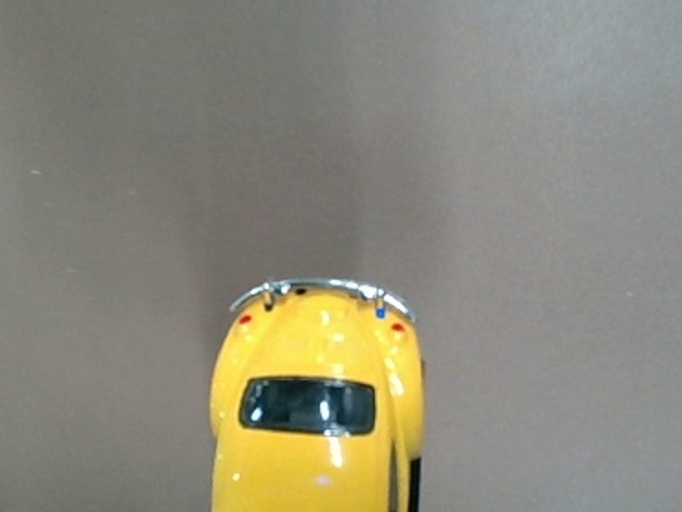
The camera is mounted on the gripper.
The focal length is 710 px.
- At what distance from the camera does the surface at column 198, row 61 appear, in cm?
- 24.6 cm
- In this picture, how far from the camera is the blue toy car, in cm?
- Blue toy car not found
